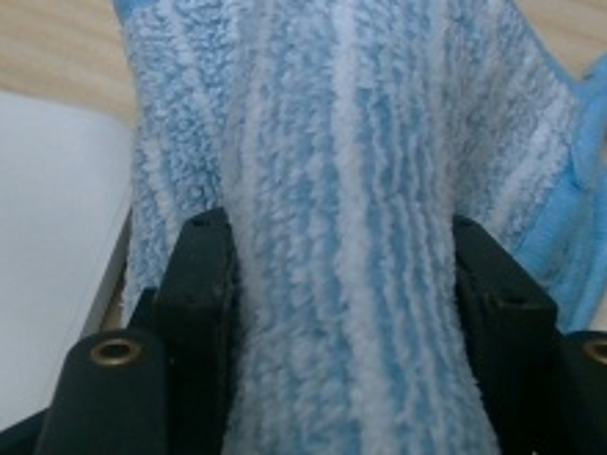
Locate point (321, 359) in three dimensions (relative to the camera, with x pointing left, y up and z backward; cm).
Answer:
(-0.2, -1.4, -6.6)

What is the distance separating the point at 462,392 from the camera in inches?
2.61

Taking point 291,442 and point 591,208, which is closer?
point 291,442

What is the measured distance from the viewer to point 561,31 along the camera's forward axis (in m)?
0.163

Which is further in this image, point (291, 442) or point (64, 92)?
point (64, 92)

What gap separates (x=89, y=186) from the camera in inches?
5.57

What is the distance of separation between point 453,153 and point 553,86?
0.036 m

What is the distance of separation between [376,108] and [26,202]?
96 mm

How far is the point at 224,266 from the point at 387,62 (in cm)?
3.6

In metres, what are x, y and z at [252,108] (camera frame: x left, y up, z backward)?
(0.007, 0.017, -0.085)

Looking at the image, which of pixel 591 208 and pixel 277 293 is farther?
pixel 591 208

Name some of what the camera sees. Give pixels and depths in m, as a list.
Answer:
- cloth (365, 161): 0.077 m

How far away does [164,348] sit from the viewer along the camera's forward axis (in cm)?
6.6

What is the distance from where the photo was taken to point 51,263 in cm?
13.2

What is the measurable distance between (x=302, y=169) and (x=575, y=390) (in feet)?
0.130

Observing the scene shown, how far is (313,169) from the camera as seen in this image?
77 millimetres

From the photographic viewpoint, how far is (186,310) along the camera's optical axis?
0.221 feet

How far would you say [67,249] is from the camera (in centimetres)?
13.4
